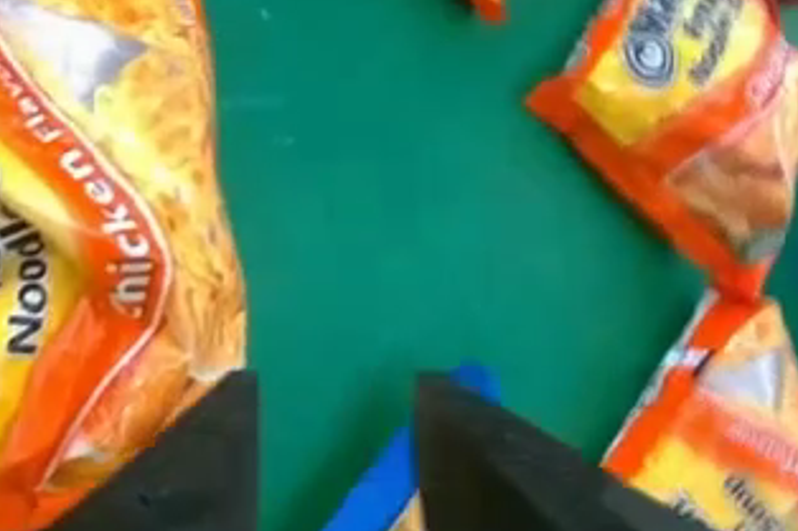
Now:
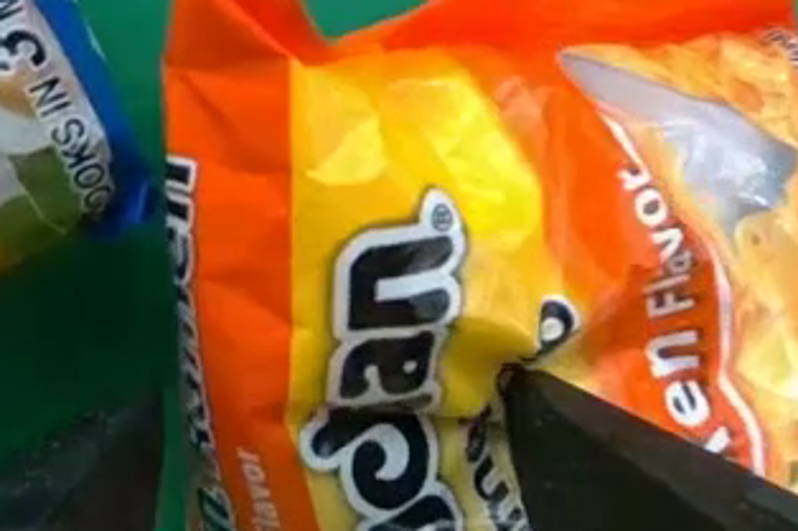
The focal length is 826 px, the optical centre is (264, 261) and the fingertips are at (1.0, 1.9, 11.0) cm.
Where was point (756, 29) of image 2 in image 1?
out of view
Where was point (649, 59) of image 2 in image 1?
out of view
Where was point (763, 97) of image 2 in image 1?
[140, 15]
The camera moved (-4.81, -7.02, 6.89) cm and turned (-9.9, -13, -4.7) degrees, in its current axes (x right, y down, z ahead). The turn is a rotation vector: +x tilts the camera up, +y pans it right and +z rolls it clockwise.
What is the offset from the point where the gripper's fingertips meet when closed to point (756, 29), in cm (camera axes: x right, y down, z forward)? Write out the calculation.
Match in image 1: out of view, so can't triangulate
Depth by eye: about 12.2 cm
Right of the camera: about 7.4 cm
Down from the camera: about -3.5 cm
From the fingertips = (right, down, depth) - fingertips = (7.4, -3.5, 12.2) - (1.0, 1.9, 11.0) = (6.4, -5.4, 1.2) cm
Is that point where the fingertips would close? no
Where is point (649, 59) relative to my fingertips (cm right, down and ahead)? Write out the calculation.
Match in image 1: out of view, so can't triangulate
Depth by eye: about 10.9 cm
Right of the camera = (x - centre x) * depth / focal length = (649 - 264) * 10.9 / 826 = 5.1 cm
Down from the camera = (y - centre y) * depth / focal length = (59 - 261) * 10.9 / 826 = -2.7 cm
From the fingertips = (right, down, depth) - fingertips = (5.1, -2.7, 10.9) - (1.0, 1.9, 11.0) = (4.1, -4.6, -0.1) cm
Is that point where the fingertips would close? no
